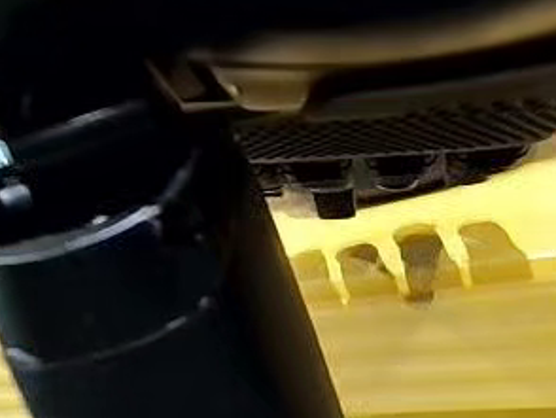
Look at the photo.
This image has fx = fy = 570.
1. Out of point (401, 311) and point (452, 8), which is closer in?
Point (452, 8)
2. So how far away from us is point (36, 186) in this picture?
5.9 centimetres
3. Depth to point (530, 252), please.
16.6 centimetres
4. between point (452, 258) and point (284, 337) which is further from camera
Point (452, 258)
